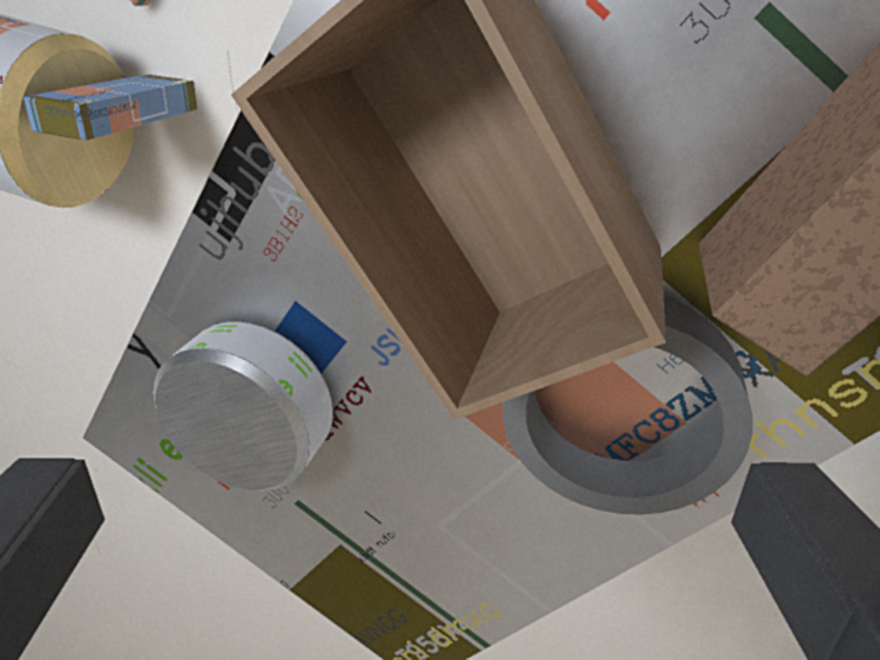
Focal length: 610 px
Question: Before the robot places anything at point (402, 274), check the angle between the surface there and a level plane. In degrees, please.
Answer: around 90 deg

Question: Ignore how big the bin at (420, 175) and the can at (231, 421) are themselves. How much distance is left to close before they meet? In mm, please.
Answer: around 96 mm

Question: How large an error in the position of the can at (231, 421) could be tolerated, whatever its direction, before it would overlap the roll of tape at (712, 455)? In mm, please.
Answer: around 94 mm

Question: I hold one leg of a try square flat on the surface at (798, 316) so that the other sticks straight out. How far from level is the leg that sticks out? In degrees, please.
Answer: around 90 deg

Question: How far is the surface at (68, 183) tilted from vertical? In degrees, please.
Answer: around 0 deg

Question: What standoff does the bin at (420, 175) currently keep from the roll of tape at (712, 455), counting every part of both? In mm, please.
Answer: around 6 mm

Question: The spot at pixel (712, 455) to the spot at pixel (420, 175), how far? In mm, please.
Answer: around 160 mm

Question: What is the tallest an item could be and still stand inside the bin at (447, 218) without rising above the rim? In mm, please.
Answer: around 71 mm

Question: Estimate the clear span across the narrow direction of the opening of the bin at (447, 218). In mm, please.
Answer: around 65 mm

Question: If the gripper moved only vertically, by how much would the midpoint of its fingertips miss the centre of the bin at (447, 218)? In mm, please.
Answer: around 24 mm

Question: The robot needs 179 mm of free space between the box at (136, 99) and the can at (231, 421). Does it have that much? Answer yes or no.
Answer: no

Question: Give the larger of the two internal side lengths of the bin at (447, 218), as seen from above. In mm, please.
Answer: around 112 mm

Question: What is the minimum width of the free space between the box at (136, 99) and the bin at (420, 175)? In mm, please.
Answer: around 67 mm

